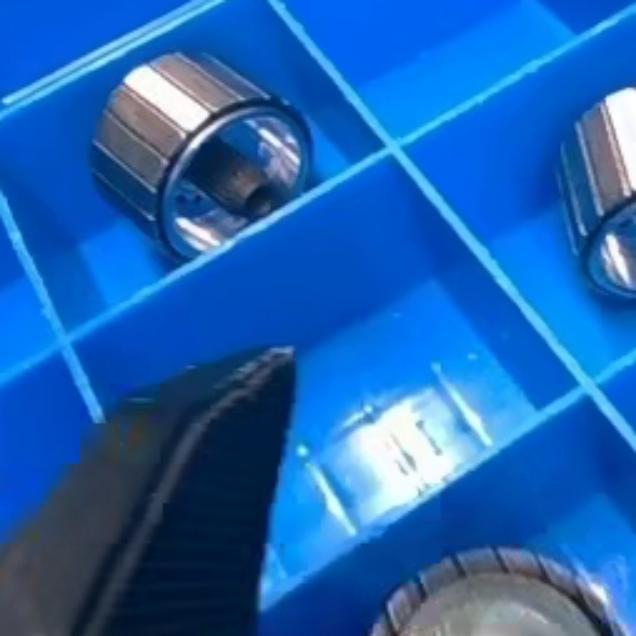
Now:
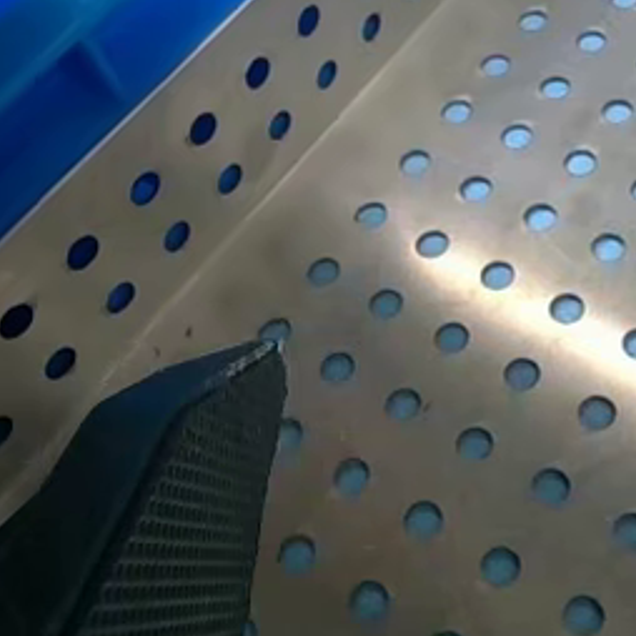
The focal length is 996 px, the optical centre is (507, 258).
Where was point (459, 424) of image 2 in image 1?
out of view
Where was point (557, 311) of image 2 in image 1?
out of view
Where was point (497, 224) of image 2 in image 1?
out of view
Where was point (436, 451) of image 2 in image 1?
out of view
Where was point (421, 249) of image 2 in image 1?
out of view
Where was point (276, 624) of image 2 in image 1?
out of view
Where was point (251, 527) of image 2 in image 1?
on the gripper
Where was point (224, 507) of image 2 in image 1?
on the gripper
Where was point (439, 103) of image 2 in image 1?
out of view
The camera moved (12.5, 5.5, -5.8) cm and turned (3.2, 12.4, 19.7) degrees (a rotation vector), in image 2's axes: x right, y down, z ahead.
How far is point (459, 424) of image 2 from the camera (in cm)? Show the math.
Match in image 1: out of view, so can't triangulate
Depth by eye ~ 19.0 cm
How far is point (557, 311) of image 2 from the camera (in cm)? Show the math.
Match in image 1: out of view, so can't triangulate
Depth by eye ~ 20.2 cm
